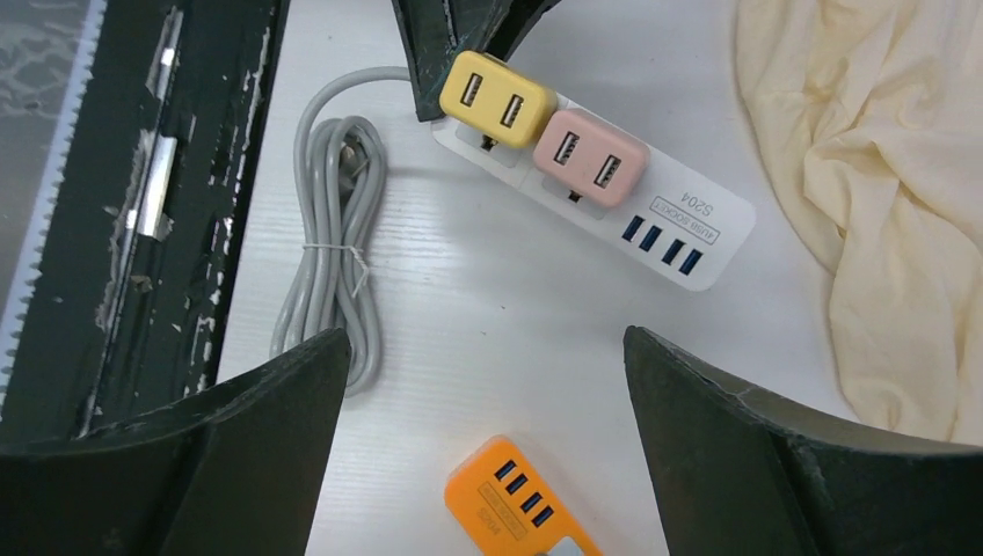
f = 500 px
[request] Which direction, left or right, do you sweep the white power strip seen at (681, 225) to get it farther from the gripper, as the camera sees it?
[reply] right
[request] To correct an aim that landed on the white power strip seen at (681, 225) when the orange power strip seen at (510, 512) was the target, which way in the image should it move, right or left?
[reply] left
